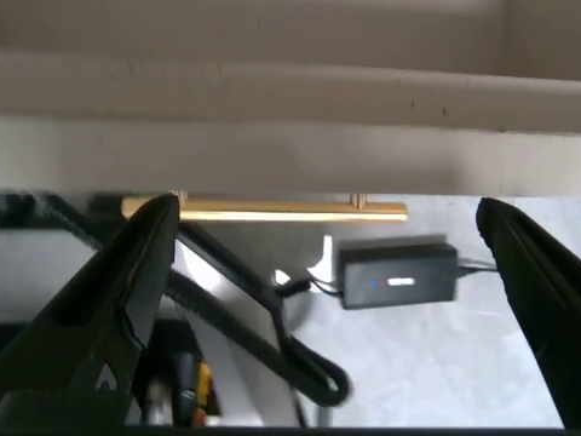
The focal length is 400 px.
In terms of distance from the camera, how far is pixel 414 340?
75.3 centimetres

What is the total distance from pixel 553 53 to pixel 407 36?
0.09 meters

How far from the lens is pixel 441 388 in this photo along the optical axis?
794 mm

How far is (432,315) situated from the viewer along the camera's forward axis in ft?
2.43

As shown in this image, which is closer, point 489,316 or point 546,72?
point 546,72

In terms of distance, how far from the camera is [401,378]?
2.554 ft

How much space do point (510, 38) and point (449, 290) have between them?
54.2cm

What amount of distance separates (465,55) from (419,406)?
751 mm

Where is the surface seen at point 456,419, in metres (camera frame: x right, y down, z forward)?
(0.352, 0.426, 0.820)

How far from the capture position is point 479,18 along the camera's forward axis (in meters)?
0.27

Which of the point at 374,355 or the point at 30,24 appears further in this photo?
the point at 374,355

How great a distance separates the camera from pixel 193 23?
253 millimetres

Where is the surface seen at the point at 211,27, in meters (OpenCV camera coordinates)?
(-0.051, -0.123, 0.254)

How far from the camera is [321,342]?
739 mm

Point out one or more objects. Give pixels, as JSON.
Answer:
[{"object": "brass handle", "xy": [266, 212]}]

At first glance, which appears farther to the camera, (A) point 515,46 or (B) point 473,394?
(B) point 473,394

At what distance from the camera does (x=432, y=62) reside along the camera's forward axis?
0.879 ft

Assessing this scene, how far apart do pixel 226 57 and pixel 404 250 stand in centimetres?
53.9
